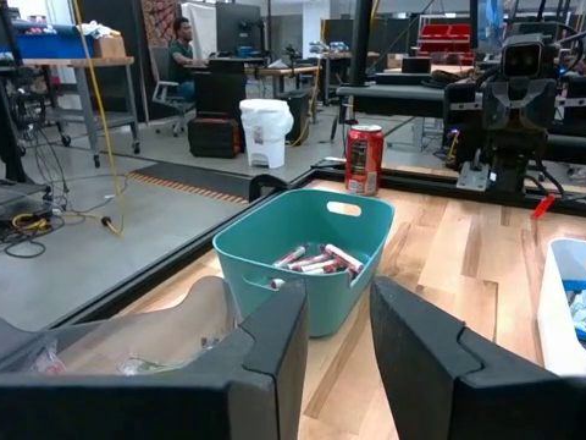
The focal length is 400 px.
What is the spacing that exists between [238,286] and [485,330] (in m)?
0.24

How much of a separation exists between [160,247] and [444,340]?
2.57 metres

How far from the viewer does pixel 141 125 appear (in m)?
5.15

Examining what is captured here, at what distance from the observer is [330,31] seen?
17.071 feet

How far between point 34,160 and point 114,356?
452.1cm

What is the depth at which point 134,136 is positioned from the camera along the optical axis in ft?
15.30

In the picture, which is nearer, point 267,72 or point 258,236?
point 258,236

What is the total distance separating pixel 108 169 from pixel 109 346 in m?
4.12

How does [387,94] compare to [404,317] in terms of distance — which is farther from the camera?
[387,94]

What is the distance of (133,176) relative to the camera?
3824 millimetres

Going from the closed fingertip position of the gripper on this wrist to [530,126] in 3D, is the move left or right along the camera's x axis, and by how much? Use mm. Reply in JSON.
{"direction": "right", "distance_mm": 277}

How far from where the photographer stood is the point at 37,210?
9.624ft

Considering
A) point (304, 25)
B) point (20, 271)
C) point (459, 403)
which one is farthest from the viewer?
point (304, 25)

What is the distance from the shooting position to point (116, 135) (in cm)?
511.7

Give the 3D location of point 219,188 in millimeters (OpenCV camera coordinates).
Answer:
(-642, -271, 3479)

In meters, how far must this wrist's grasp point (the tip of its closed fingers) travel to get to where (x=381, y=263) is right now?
0.41

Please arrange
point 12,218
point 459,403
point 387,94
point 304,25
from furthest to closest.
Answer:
point 304,25, point 12,218, point 387,94, point 459,403

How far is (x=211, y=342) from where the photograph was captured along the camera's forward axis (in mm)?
331

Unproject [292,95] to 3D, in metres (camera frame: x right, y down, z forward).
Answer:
(-0.004, -1.412, 4.522)

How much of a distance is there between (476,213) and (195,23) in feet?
14.67

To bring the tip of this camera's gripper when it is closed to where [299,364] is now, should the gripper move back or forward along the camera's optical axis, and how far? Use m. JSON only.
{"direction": "back", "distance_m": 0.026}

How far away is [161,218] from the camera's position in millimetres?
2900

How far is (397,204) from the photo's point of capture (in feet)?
2.27

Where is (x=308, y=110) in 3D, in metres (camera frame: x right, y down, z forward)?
(0.187, -1.310, 4.754)

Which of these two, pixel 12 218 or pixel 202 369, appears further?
pixel 12 218

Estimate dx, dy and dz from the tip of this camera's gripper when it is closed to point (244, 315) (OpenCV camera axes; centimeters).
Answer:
(-6.1, 7.6, 28.7)

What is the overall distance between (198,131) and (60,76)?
6.759 ft
